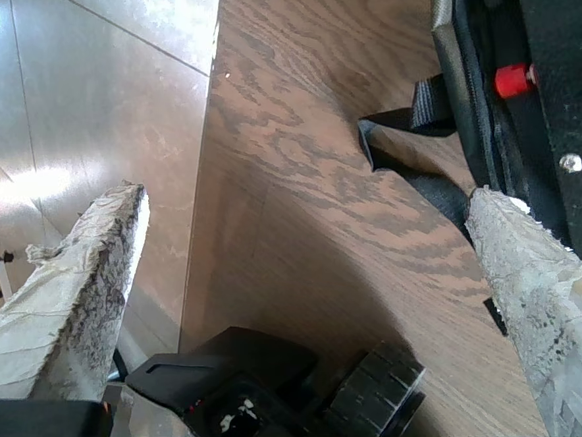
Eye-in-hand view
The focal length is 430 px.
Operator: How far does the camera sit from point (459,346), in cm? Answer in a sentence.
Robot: Relative to the camera, point (459,346) sits at a depth of 45 cm.
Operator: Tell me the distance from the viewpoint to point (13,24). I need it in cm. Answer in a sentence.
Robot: From the viewpoint of this photo, point (13,24) is 87 cm away.
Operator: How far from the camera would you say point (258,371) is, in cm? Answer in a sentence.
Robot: Seen from the camera, point (258,371) lies at a depth of 48 cm.
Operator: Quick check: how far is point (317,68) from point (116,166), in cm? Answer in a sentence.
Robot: Point (317,68) and point (116,166) are 50 cm apart.
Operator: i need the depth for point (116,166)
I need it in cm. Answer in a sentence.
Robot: The camera sees point (116,166) at a depth of 79 cm.
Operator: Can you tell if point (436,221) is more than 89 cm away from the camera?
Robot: nope
